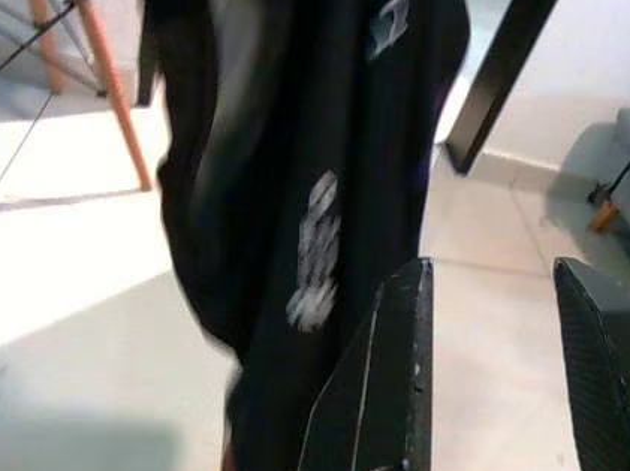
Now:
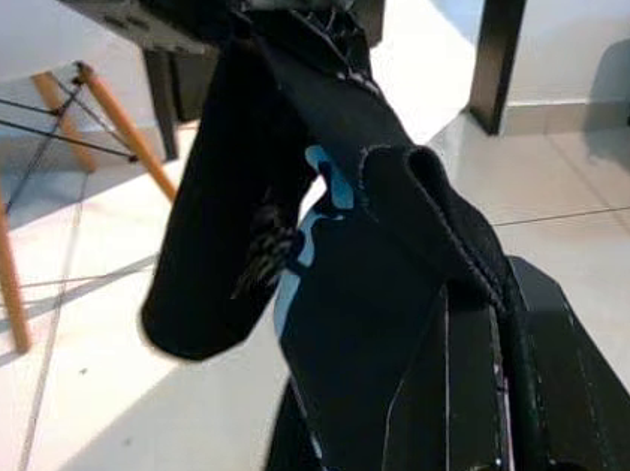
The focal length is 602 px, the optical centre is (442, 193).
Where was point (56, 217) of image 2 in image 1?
[7, 127]
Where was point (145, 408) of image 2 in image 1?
[35, 343]
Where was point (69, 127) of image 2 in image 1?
[47, 45]
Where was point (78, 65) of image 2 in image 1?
out of view
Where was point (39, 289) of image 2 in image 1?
out of view
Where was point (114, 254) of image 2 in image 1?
[53, 181]
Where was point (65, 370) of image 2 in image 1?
out of view
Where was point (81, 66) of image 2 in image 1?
out of view
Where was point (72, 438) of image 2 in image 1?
out of view
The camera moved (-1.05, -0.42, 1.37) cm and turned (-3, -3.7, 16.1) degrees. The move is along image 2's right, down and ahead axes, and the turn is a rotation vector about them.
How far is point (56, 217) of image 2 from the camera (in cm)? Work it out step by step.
Match in image 1: (7, 127)
Lens distortion: small
Without the rotation = (7, 127) rotated by (3, 3.7, -16.1) degrees = (57, 212)
Disparity in y = 212 - 217 = -5 px, too small to triangulate
Estimated depth ≈ 107.6 cm
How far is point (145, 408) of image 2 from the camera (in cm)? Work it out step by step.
Match in image 1: (35, 343)
Lens distortion: small
Without the rotation = (35, 343) rotated by (3, 3.7, -16.1) degrees = (144, 401)
Disparity in y = 401 - 408 = -7 px, too small to triangulate
Estimated depth ≈ 83.5 cm
